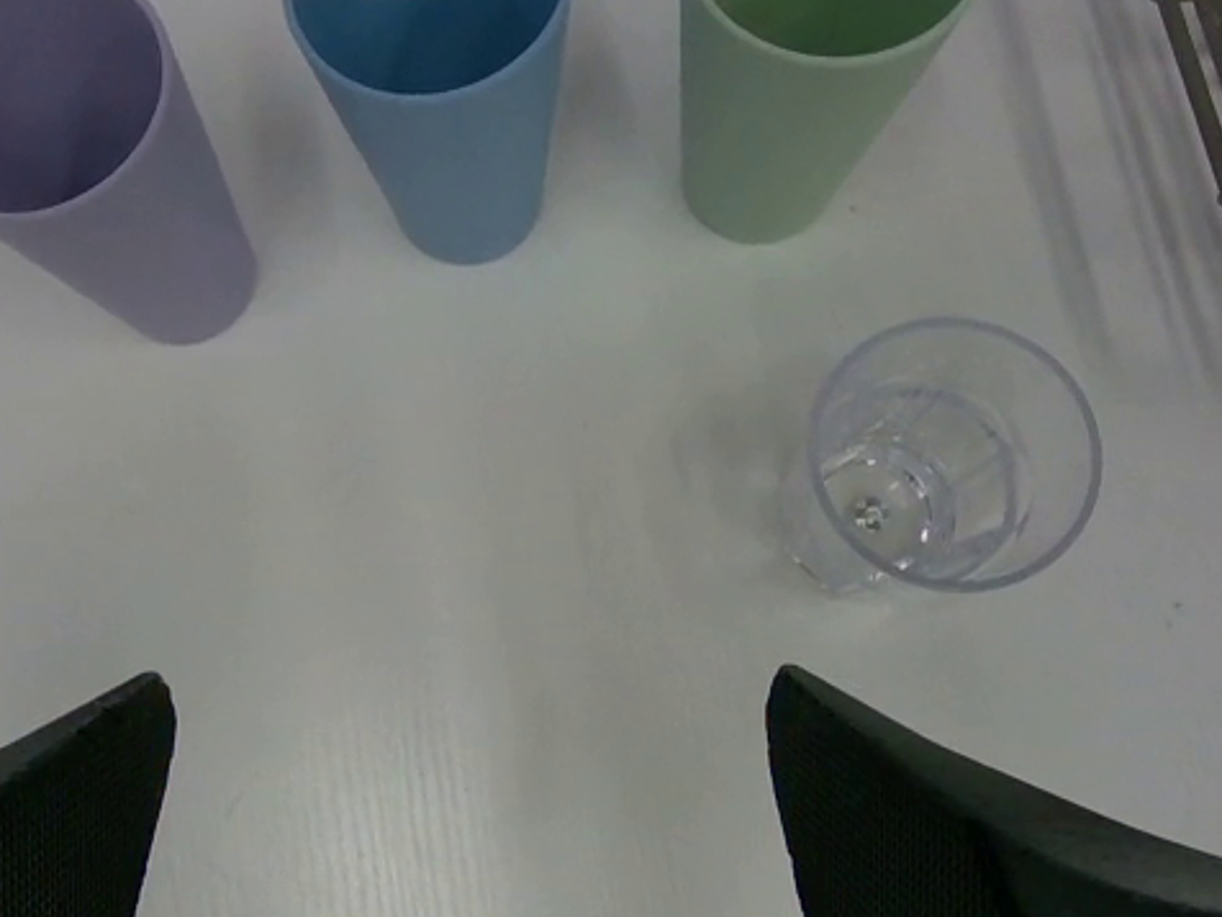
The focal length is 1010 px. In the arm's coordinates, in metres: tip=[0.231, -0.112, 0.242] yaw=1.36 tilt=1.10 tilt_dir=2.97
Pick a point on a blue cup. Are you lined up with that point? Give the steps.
Blue cup: at (432, 47)
Where the gripper would land if lowered vertically: (520, 751)
Gap right in the picture ≈ -0.025 m
Gap up in the picture ≈ 0.253 m
Picture right, in the arm's axes = (cos(yaw), sin(yaw)) = (cos(1.36), sin(1.36)) = (0.209, 0.978)
Picture up, in the arm's axes = (-sin(yaw), cos(yaw)) = (-0.978, 0.209)
Move = gap right * picture right + gap up * picture up = -0.025 * (0.209, 0.978) + 0.253 * (-0.978, 0.209) = (-0.253, 0.028) m
Target = tip + move = (0.231, -0.112) + (-0.253, 0.028) = (-0.022, -0.084) m
Distance to move = sqrt((-0.253)^2 + 0.028^2) = 0.255 m
Lined up (within 0.02 m)? 0.255 >= 0.02, so no
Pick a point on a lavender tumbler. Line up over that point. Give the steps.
Lavender tumbler: at (50, 119)
Where the gripper would land if lowered vertically: (520, 751)
Gap right in the picture ≈ -0.159 m
Gap up in the picture ≈ 0.219 m
Picture right, in the arm's axes = (cos(yaw), sin(yaw)) = (cos(1.36), sin(1.36)) = (0.209, 0.978)
Picture up, in the arm's axes = (-sin(yaw), cos(yaw)) = (-0.978, 0.209)
Move = gap right * picture right + gap up * picture up = -0.159 * (0.209, 0.978) + 0.219 * (-0.978, 0.209) = (-0.247, -0.110) m
Target = tip + move = (0.231, -0.112) + (-0.247, -0.110) = (-0.016, -0.222) m
Distance to move = sqrt((-0.247)^2 + (-0.110)^2) = 0.270 m
Lined up to begin with (within 0.02 m)? 0.270 >= 0.02, so no
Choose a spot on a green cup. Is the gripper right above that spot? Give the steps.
Green cup: at (779, 101)
Where the gripper would land if lowered vertically: (520, 751)
Gap right in the picture ≈ 0.086 m
Gap up in the picture ≈ 0.186 m
Picture right, in the arm's axes = (cos(yaw), sin(yaw)) = (cos(1.36), sin(1.36)) = (0.209, 0.978)
Picture up, in the arm's axes = (-sin(yaw), cos(yaw)) = (-0.978, 0.209)
Move = gap right * picture right + gap up * picture up = 0.086 * (0.209, 0.978) + 0.186 * (-0.978, 0.209) = (-0.164, 0.123) m
Target = tip + move = (0.231, -0.112) + (-0.164, 0.123) = (0.067, 0.011) m
Distance to move = sqrt((-0.164)^2 + 0.123^2) = 0.205 m
Lined up (within 0.02 m)? 0.205 >= 0.02, so no
